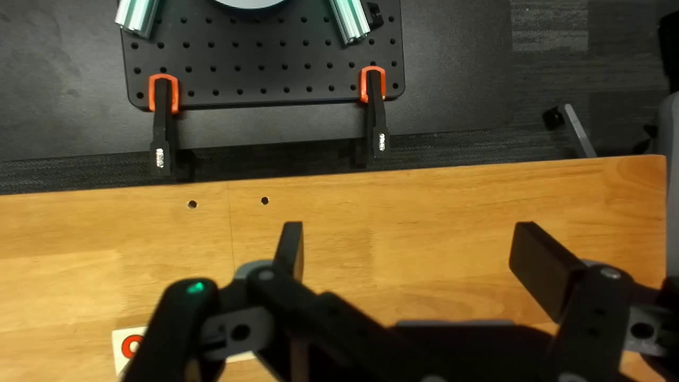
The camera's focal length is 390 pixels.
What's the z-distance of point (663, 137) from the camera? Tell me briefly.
Depth: 24.3 inches.
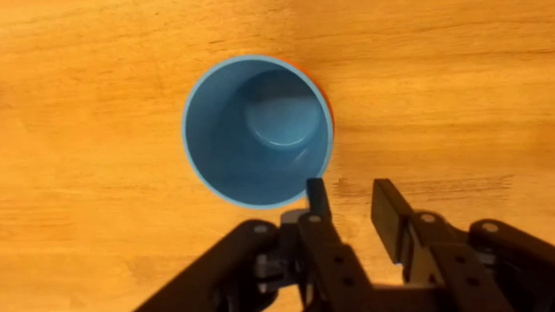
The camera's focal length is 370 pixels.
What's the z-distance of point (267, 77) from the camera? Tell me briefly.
Depth: 10.7 inches.
